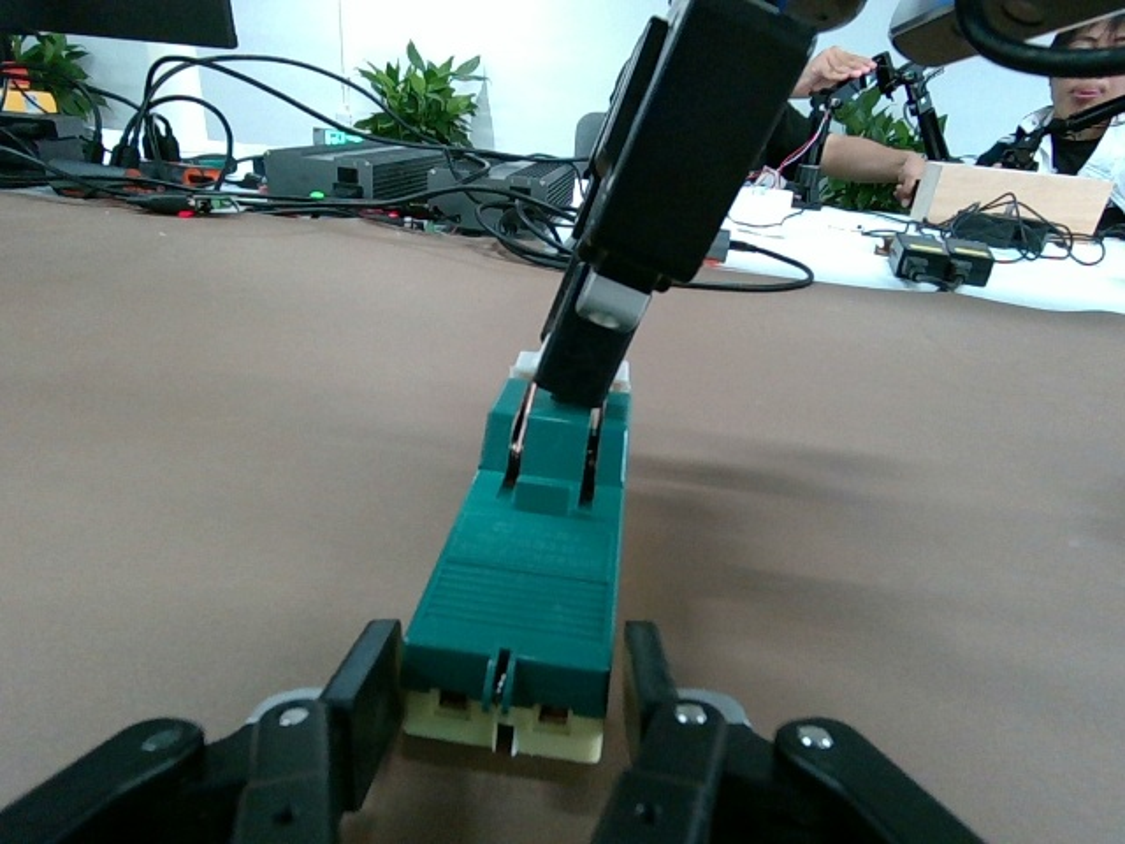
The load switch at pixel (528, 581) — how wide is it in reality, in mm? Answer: Looks like 42 mm.
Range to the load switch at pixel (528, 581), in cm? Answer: It's roughly 15.7 cm from the lens.
